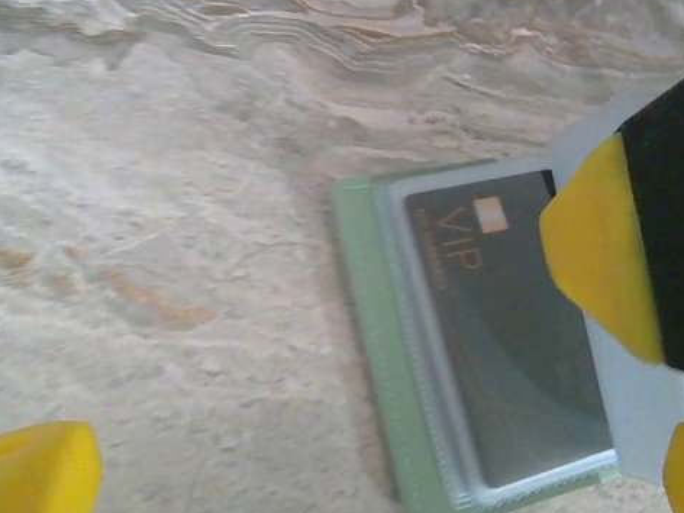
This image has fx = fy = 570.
depth at point <112, 10> (cm) ... 19.3
point <454, 200> depth from viewpoint (cm) ... 17.2
sensor-to-point <51, 220> distance (cm) ... 17.1
real distance point <625, 434> to point <51, 220> (cm) ... 17.5
depth of point <213, 354> (cm) ... 16.4
true distance point <461, 297> to point <454, 200> (cm) ... 3.0
point <625, 434> distance from viewpoint (cm) ... 15.4
